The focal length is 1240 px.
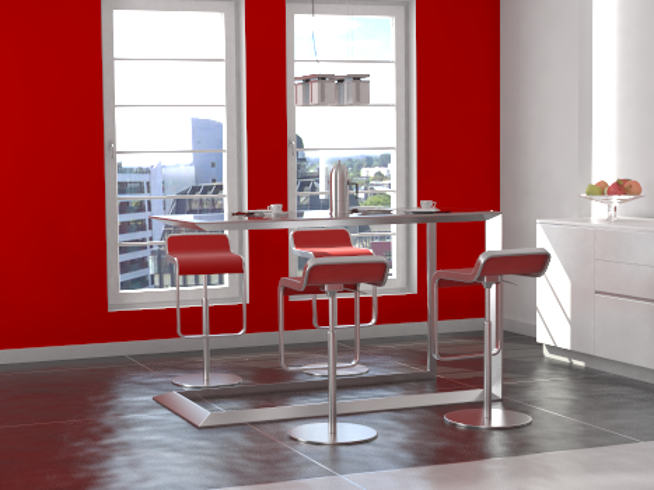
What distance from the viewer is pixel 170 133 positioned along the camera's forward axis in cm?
837

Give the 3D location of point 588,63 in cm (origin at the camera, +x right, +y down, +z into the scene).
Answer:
(172, -120, 842)

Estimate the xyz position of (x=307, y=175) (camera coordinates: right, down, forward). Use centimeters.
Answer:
(-14, -49, 881)

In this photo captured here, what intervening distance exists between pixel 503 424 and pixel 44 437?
2.19 metres

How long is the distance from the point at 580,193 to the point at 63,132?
3445mm

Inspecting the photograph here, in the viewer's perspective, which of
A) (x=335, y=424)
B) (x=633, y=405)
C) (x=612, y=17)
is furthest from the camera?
(x=612, y=17)

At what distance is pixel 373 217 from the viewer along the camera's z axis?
6.30 meters

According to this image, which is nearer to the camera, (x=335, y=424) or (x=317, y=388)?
(x=335, y=424)

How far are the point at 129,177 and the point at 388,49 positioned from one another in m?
2.13

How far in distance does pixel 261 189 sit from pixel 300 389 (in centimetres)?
199

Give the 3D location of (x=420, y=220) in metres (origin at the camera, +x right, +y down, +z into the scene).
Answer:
(0.48, -0.13, 6.48)

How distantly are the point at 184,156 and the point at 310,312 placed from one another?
1.42 meters

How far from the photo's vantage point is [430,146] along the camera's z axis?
905 cm

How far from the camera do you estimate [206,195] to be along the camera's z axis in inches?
335

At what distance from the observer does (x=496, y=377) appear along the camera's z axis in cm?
670

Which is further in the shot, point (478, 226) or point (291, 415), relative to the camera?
point (478, 226)

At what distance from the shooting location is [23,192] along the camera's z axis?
7.86 metres

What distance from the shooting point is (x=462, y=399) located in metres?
6.61

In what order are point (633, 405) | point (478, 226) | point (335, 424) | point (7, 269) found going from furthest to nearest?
point (478, 226) > point (7, 269) > point (633, 405) > point (335, 424)

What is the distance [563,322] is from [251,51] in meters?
2.73

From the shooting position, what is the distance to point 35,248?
26.0 feet

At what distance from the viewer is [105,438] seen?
575cm

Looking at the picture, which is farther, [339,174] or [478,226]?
[478,226]
